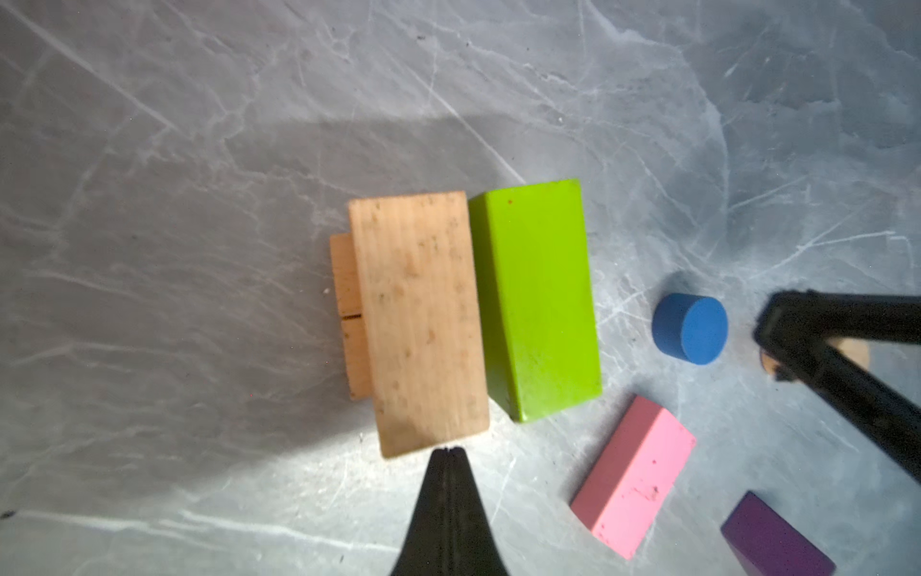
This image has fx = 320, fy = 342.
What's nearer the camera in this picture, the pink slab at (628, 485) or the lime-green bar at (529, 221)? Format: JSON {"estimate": "lime-green bar"}
